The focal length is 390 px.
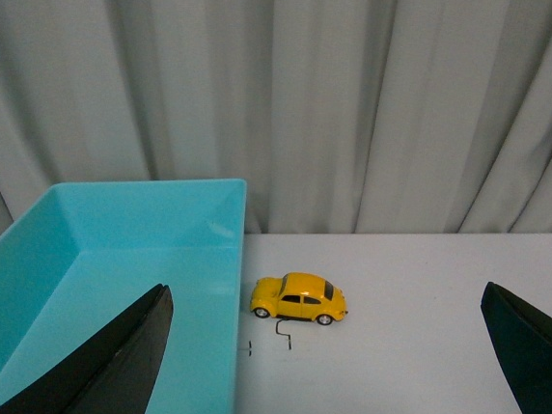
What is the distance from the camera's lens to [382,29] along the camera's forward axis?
415 millimetres

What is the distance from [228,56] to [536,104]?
1.175ft

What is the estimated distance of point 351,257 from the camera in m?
0.52

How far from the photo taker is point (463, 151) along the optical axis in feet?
1.56

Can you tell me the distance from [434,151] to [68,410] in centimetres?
48.5

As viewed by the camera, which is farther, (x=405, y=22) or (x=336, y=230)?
(x=336, y=230)

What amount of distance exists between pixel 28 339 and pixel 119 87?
28.5cm

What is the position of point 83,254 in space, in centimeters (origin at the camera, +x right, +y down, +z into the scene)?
(-25.8, 6.3, 52.1)

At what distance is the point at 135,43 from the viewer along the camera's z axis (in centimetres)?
42.4

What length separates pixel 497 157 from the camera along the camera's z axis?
1.611ft

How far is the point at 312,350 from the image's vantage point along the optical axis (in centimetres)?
39.3

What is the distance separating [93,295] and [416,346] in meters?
0.37

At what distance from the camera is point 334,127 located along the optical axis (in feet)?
1.51

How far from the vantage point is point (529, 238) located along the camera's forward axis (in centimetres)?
55.7

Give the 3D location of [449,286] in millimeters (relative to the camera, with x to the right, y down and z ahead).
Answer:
(217, 99, 475)

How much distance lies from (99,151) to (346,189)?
316 millimetres

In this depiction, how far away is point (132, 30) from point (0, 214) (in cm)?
32.9

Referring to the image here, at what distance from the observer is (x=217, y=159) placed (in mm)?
489

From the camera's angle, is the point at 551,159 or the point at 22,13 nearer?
the point at 22,13

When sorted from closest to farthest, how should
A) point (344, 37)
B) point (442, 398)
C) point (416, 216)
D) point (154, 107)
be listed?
point (442, 398) < point (344, 37) < point (154, 107) < point (416, 216)

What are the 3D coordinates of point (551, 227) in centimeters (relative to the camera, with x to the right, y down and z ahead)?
(41.1, 3.0, 55.8)

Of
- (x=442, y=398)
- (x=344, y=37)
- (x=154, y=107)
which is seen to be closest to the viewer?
(x=442, y=398)
